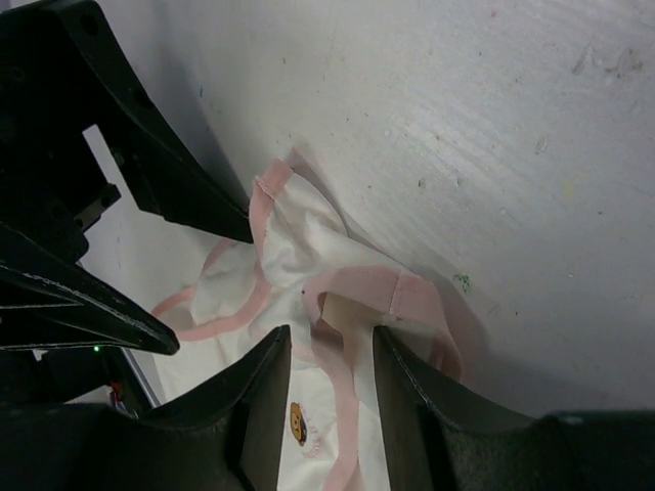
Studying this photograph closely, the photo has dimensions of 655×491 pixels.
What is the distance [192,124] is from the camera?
0.708 ft

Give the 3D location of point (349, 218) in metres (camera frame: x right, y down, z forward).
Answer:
(0.005, -0.013, 0.153)

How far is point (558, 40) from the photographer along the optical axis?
90 millimetres

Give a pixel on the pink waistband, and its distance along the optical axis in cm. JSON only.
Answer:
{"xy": [375, 292], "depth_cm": 13.7}

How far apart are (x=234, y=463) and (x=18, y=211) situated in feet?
0.512

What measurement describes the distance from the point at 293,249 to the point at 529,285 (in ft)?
0.279

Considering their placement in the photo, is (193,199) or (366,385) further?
(193,199)

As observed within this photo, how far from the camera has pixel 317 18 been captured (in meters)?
0.137

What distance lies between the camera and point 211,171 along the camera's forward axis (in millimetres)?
216

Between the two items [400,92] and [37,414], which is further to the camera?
[400,92]

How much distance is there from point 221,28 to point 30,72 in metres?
0.078

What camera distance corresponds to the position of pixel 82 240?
0.631 ft

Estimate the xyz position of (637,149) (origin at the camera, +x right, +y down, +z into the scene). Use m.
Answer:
(0.065, -0.022, 0.086)

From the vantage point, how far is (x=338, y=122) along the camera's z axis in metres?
0.143

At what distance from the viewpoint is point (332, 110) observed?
14.4 centimetres

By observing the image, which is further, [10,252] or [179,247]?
[179,247]

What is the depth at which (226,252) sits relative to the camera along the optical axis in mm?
220

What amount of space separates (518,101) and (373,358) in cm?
9.8
